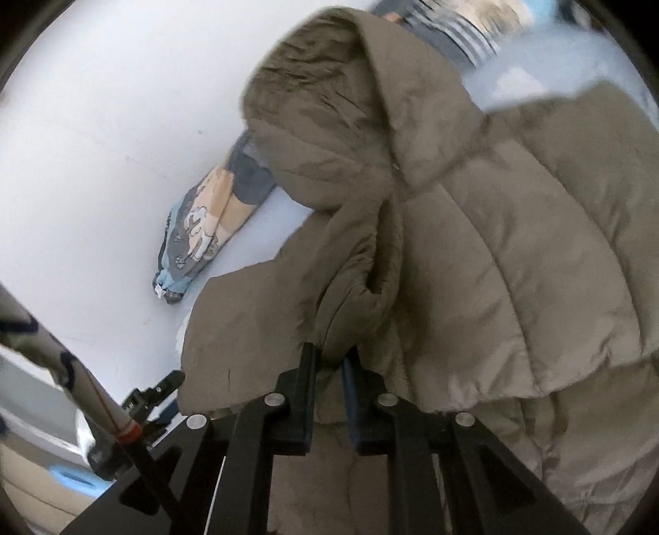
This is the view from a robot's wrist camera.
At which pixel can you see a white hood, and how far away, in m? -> No white hood in view
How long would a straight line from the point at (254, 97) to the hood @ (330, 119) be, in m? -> 0.117
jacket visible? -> Yes
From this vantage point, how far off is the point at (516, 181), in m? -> 0.115
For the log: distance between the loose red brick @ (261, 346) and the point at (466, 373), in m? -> No loose red brick in this image
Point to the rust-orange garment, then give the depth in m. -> Not found
